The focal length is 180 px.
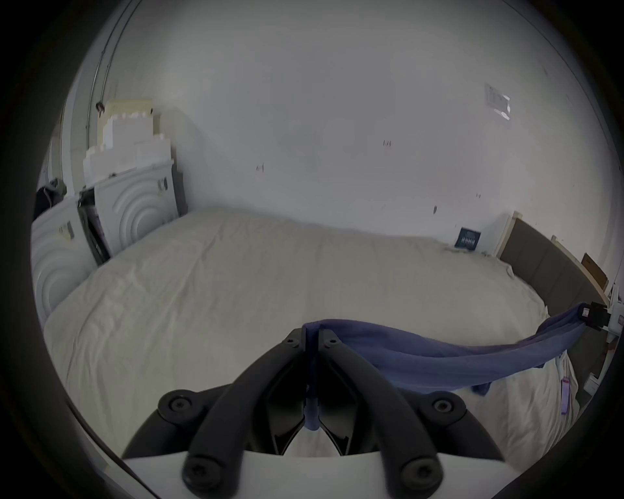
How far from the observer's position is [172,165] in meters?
0.86

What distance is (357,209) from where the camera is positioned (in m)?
0.93

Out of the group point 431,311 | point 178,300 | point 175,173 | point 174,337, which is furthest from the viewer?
point 175,173

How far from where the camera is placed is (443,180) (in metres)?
0.76

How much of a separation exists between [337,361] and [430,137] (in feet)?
3.33

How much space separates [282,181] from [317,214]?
262mm

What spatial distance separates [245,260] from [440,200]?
0.98 metres

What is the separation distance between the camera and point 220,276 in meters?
0.51

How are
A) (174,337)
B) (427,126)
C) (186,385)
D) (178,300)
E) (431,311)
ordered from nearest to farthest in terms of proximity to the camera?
(186,385) → (174,337) → (178,300) → (431,311) → (427,126)

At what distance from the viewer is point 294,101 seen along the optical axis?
0.71 metres

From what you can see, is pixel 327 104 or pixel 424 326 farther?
pixel 327 104

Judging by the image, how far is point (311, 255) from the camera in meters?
0.66

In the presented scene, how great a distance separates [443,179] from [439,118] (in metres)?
0.32

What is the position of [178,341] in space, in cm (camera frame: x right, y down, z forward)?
(-29.5, 20.3, 30.2)

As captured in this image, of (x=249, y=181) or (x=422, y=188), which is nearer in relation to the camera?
(x=422, y=188)

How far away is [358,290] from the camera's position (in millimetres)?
512

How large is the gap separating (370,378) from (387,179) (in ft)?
3.06

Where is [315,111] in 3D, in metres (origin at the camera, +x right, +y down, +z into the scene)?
(0.014, -0.666, 0.723)

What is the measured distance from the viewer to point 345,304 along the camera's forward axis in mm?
463

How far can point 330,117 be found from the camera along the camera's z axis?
728 millimetres

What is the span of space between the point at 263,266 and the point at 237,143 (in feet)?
2.47

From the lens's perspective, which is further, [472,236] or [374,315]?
[472,236]

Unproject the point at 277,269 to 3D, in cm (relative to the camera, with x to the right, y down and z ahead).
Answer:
(-11.0, 6.0, 57.1)
